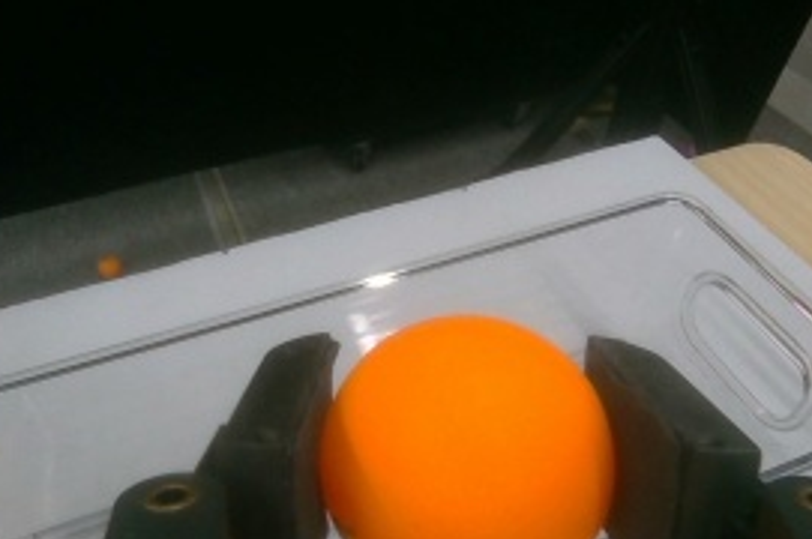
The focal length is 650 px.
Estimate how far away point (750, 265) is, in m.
0.202
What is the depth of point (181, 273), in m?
0.298
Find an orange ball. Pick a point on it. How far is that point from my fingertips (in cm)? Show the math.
Where the fingertips would meet: pixel (448, 379), depth ≈ 11.2 cm
Orange ball: pixel (465, 453), depth ≈ 7.5 cm
Forward = object depth − fingertip depth = 7.5 − 11.2 = -3.7 cm
Right of the fingertips ≈ -0.1 cm
Down from the fingertips ≈ 0.6 cm
Straight-line distance = √(forward² + right² + down²) = √((-3.7)² + (-0.1)² + 0.6²) = 3.7 cm
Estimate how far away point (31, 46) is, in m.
1.008
